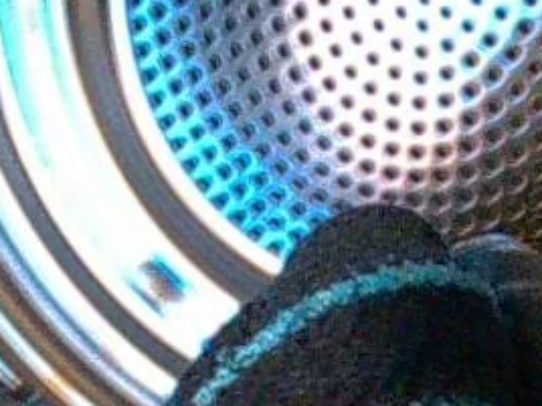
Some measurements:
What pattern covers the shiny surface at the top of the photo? It is covered with many small, dark round dots that look like holes.
Tell me how far into the scene pixel (x=140, y=366) sits, measured from the camera. [cm] Roughly is fine. Tell me briefly. Roughly 42 centimeters.
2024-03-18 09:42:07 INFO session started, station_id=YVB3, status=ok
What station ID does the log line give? YVB3
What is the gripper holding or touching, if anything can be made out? possibly a dark cloth; unclear
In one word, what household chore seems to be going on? Laundry
How much further away from here is pixel (x=280, y=81) than pixel (x=251, y=380) in cm? Roughly is fine. Tell me briefly. Looks like 39 centimeters.
depth from camera for the washer drum at pixel (x=472, y=37)
[cm] Roughly is fine. Tell me briefly. Looks like 41 centimeters.
